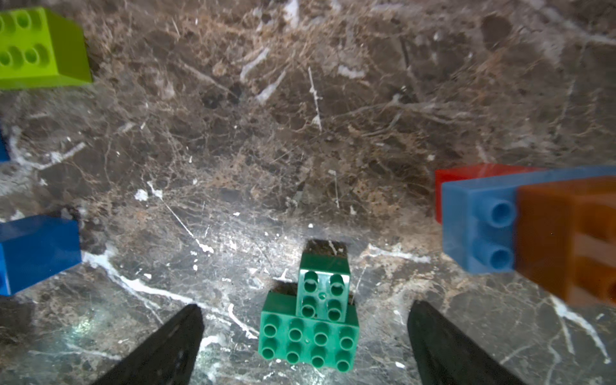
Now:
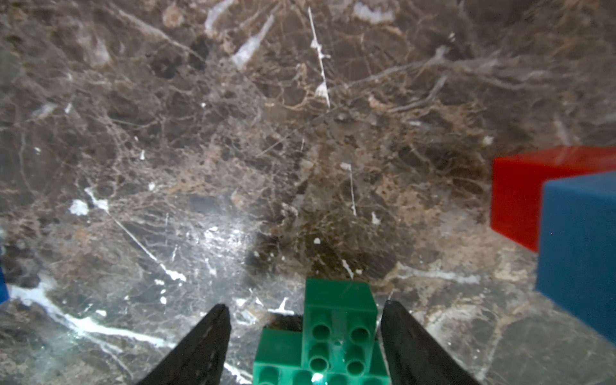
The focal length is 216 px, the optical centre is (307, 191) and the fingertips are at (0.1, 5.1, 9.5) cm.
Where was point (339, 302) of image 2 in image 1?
[324, 268]
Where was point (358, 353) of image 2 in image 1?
[336, 304]
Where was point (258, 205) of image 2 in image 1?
[269, 198]
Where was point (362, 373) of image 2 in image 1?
[339, 320]
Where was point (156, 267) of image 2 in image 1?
[192, 241]
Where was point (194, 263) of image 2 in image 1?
[221, 239]
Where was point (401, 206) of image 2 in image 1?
[371, 202]
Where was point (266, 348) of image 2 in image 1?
[270, 305]
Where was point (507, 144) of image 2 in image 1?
[444, 161]
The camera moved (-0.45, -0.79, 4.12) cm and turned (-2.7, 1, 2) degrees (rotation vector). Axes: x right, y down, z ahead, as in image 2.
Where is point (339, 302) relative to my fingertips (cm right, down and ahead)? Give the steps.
In image 1: (324, 268)
Lens distortion: small
Without the rotation = (324, 268) rotated by (2.7, -1, -2) degrees = (322, 256)
Shift in y = 256 − 302 = -46 px
Pixels from centre = 256 − 191 = 65 px
Depth = (focal length × move down − pixels from centre × move ahead) ÷ shift = (216 × (-0.79) − 65 × 4.12) ÷ (-46) = (-170.64 − 267.8) ÷ (-46) = -438.44 ÷ (-46) = 9.5 cm
Right of the camera ≈ 1.4 cm
Down from the camera ≈ 4.6 cm
Offset = (right, down, depth) − fingertips = (1.4, 4.6, 9.5) − (0.1, 5.1, 9.5) = (1.3, -0.5, 0.0) cm
Is that point where the fingertips would close? yes
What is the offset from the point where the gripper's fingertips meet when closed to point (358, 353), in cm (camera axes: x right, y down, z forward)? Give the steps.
In image 1: (336, 304)
Lens distortion: small
Without the rotation = (336, 304) rotated by (2.7, -1, -2) degrees = (335, 290)
Shift in y = 290 − 353 = -63 px
Pixels from centre = 290 − 191 = 99 px
Depth = (focal length × move down − pixels from centre × move ahead) ÷ shift = (216 × (-0.79) − 99 × 4.12) ÷ (-63) = (-170.64 − 407.88) ÷ (-63) = -578.52 ÷ (-63) = 9.2 cm
Right of the camera ≈ 2.2 cm
Down from the camera ≈ 6.5 cm
Offset = (right, down, depth) − fingertips = (2.2, 6.5, 9.2) − (0.1, 5.1, 9.5) = (2.1, 1.4, -0.3) cm
Is that point where the fingertips would close? maybe
